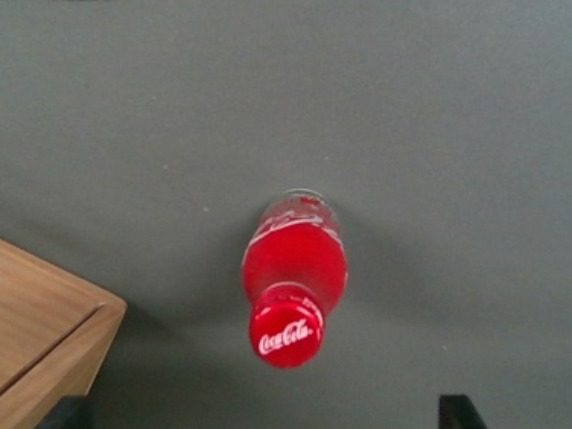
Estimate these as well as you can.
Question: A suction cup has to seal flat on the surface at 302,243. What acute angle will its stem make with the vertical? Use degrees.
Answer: 68

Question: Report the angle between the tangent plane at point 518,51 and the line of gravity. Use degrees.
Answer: 90

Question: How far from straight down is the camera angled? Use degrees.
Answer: 11

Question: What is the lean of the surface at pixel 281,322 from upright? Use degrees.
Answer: 74

